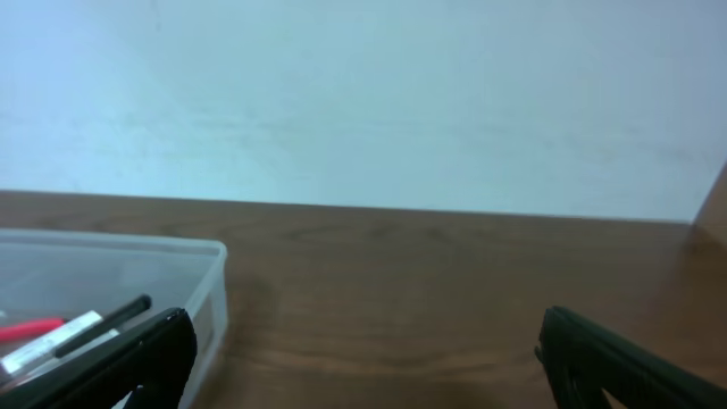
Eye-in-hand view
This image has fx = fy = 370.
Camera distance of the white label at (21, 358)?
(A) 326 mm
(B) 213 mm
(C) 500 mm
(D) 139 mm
A
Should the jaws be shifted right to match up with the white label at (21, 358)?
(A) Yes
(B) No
B
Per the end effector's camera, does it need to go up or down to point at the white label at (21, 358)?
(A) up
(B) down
B
